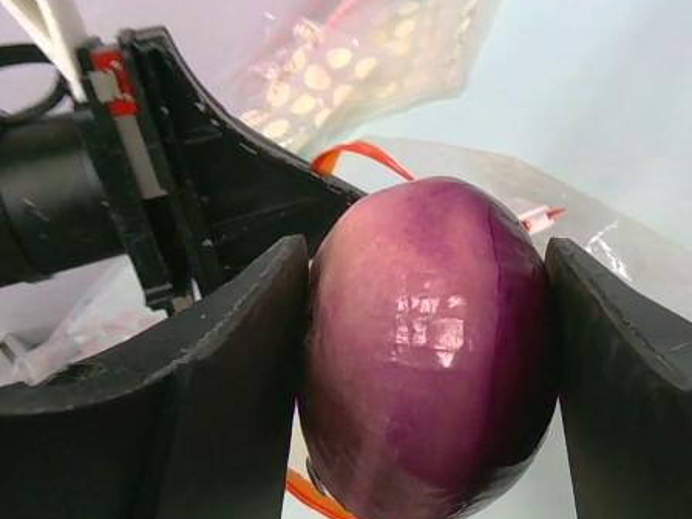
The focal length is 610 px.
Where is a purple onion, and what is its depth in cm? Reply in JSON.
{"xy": [428, 349], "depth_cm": 11.0}
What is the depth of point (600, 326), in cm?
10.3
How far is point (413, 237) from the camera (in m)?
0.119
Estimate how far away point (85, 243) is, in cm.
21.9
